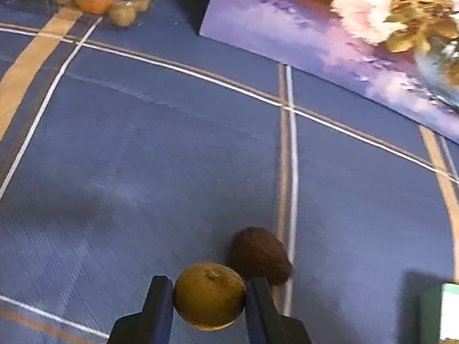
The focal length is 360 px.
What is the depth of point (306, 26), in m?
0.32
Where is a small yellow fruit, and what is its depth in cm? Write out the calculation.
Position in the image: (206, 291)
Edge pixels: (209, 262), (209, 329)
Apparent size = 329 - 262 = 67 px
Actual size ~ 2.3 cm
Distance = focal length * actual size / apparent size = 360 * 2.3 / 67 = 12.4 cm
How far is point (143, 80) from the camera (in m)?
0.28
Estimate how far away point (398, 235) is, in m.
0.28
